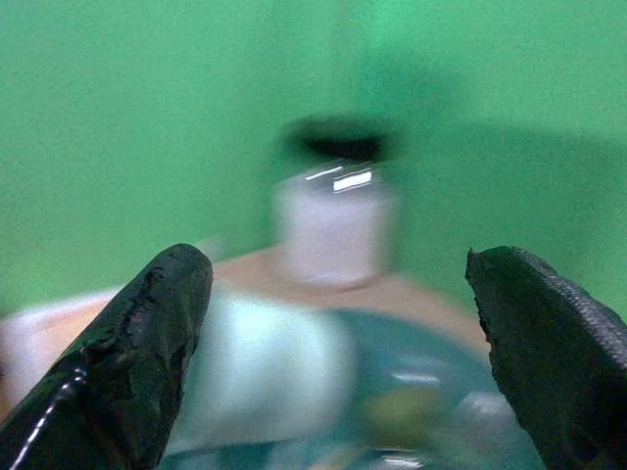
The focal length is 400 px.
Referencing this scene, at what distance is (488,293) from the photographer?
91 millimetres

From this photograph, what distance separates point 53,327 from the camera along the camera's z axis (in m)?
0.33

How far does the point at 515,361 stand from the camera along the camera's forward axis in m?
0.08

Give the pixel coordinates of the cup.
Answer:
(265, 383)

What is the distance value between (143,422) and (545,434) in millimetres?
70

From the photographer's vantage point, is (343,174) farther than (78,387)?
Yes

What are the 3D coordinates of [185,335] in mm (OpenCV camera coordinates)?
(-25, 21, 77)

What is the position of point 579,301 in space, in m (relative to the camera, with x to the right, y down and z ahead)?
(0.046, 0.012, 0.069)

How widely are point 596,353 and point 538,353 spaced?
1.2 centimetres

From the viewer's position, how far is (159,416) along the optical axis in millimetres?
68

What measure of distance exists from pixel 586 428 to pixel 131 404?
71 millimetres

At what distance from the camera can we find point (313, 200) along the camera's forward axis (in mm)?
357

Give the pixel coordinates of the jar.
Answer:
[335, 210]

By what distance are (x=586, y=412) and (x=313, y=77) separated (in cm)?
41.2

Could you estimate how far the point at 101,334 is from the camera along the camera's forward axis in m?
0.06

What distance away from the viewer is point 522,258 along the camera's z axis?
0.285 feet

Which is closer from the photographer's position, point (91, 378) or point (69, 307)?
point (91, 378)

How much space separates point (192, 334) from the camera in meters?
0.08
